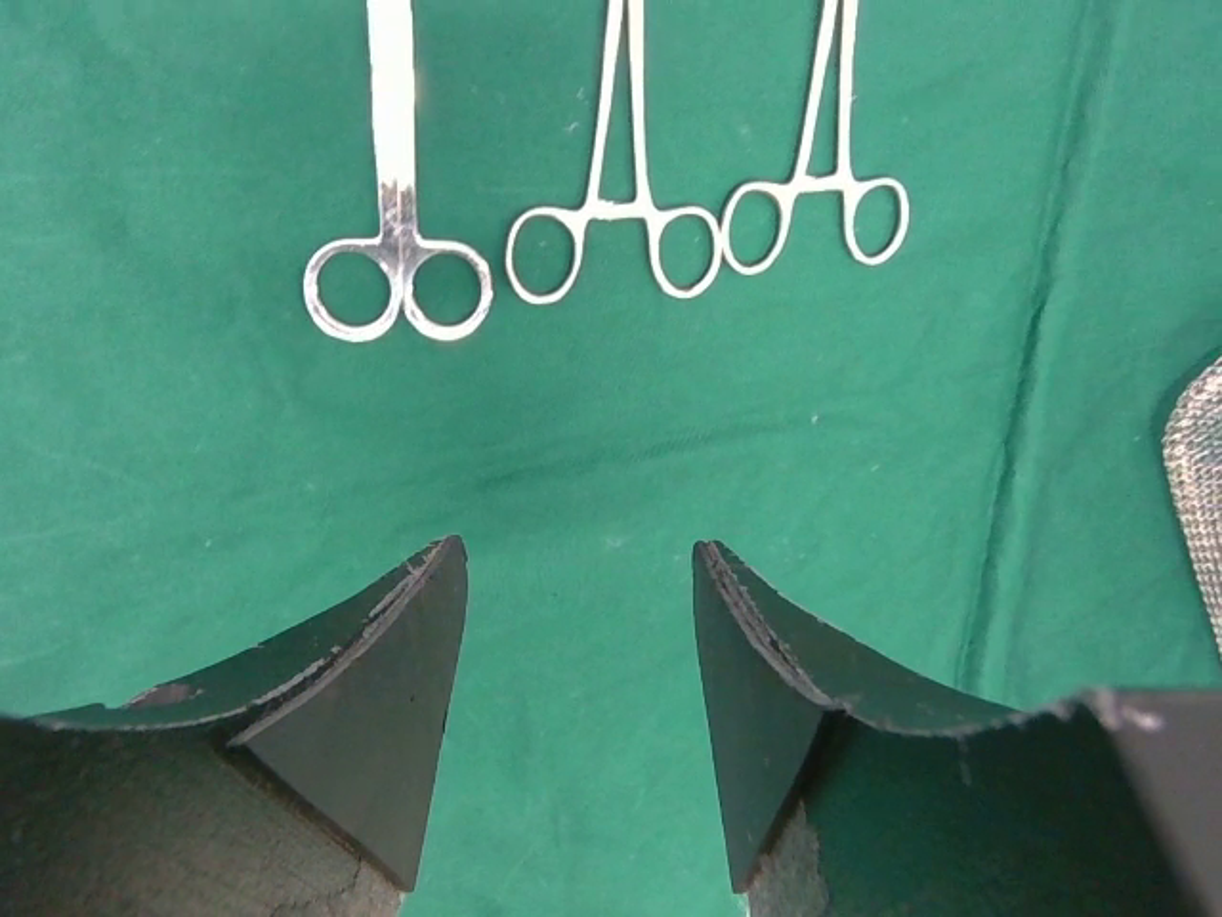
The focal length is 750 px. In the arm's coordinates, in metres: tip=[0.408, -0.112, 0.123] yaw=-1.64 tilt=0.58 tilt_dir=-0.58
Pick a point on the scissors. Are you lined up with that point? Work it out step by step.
Scissors: pixel (396, 249)
Where the gripper would land: (497, 401)
Offset right in the image ≈ -0.027 m
Offset up in the image ≈ 0.048 m
Image right, in the arm's axes = (cos(yaw), sin(yaw)) = (cos(-1.64), sin(-1.64)) = (-0.069, -0.998)
Image up, in the arm's axes = (-sin(yaw), cos(yaw)) = (0.998, -0.069)
Move = offset right × image right + offset up × image up = -0.027 × (-0.069, -0.998) + 0.048 × (0.998, -0.069) = (0.050, 0.024) m
New position = tip + move = (0.408, -0.112) + (0.050, 0.024) = (0.458, -0.088) m
Length of the move = √(0.050² + 0.024²) = 0.055 m
Lined up (within 0.02 m)? 0.055 ≥ 0.02, so no
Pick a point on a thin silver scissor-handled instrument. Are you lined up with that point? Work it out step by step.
Thin silver scissor-handled instrument: pixel (842, 182)
Where the gripper would land: (497, 401)
Offset right in the image ≈ 0.117 m
Offset up in the image ≈ 0.066 m
Image right, in the arm's axes = (cos(yaw), sin(yaw)) = (cos(-1.64), sin(-1.64)) = (-0.069, -0.998)
Image up, in the arm's axes = (-sin(yaw), cos(yaw)) = (0.998, -0.069)
Move = offset right × image right + offset up × image up = 0.117 × (-0.069, -0.998) + 0.066 × (0.998, -0.069) = (0.058, -0.121) m
New position = tip + move = (0.408, -0.112) + (0.058, -0.121) = (0.466, -0.233) m
Length of the move = √(0.058² + (-0.121)²) = 0.134 m
Lined up (within 0.02 m)? 0.134 ≥ 0.02, so no
